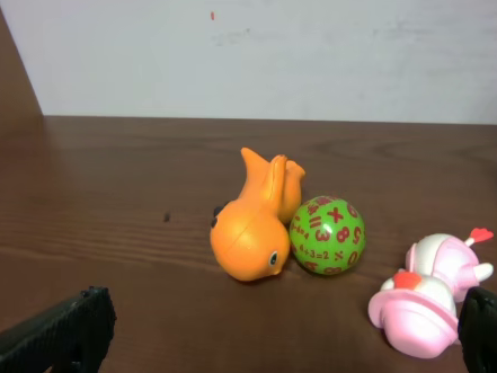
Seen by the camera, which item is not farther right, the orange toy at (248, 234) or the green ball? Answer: the orange toy
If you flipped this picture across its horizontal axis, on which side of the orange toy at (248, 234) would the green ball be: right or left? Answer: right
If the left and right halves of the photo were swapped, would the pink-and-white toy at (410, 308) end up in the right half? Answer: no
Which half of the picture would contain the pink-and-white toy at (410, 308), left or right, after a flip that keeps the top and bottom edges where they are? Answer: left
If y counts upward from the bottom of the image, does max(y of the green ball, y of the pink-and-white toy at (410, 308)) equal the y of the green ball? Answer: yes
